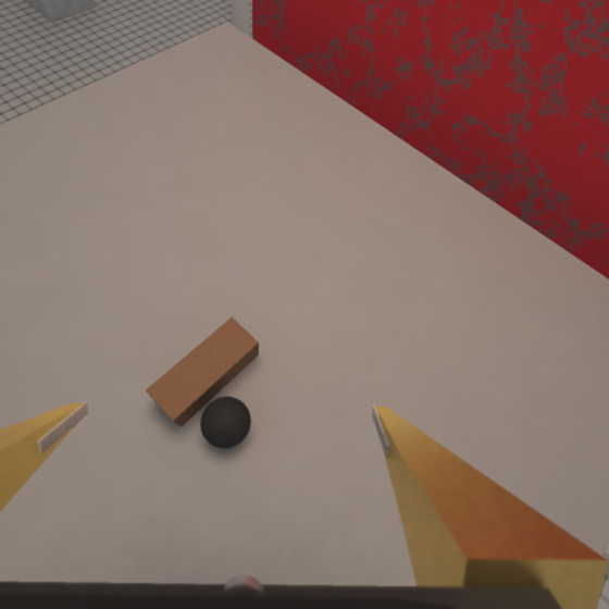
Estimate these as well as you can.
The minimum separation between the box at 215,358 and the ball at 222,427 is 0.3 inches.
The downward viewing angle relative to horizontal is 63 degrees.
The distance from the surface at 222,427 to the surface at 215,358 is 2.4 inches.
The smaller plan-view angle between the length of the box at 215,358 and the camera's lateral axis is 47 degrees.
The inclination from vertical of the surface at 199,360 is 90 degrees.
